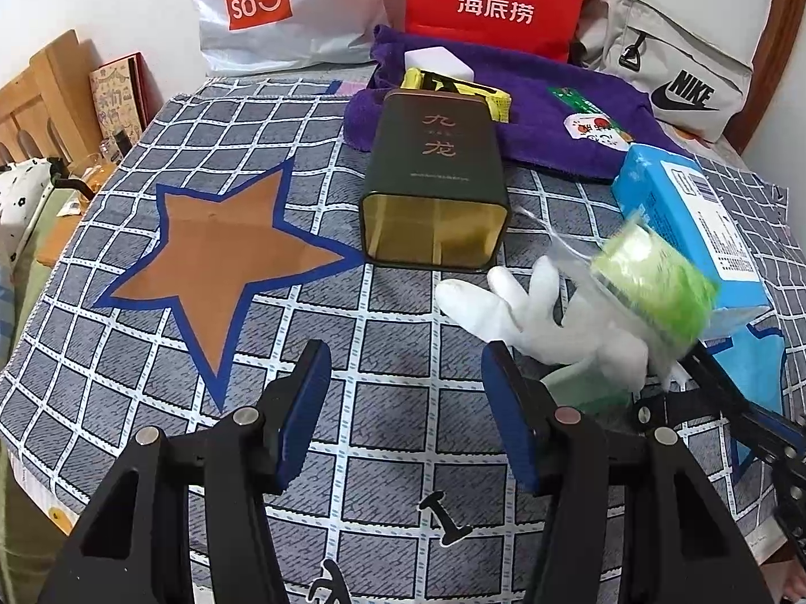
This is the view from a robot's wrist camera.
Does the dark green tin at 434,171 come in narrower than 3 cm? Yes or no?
No.
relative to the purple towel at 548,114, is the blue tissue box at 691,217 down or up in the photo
Down.
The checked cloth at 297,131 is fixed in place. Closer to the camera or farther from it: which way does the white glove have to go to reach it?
Farther.
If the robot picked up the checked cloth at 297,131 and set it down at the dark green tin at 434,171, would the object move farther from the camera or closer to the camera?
Closer.
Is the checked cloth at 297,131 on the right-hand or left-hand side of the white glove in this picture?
Left.
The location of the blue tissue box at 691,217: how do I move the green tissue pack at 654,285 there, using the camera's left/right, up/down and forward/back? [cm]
7.6 cm to the right / 4.3 cm up / 4.1 cm forward.
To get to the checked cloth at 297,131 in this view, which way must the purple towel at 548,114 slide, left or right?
Left.
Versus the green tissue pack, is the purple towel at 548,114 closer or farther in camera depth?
Farther.
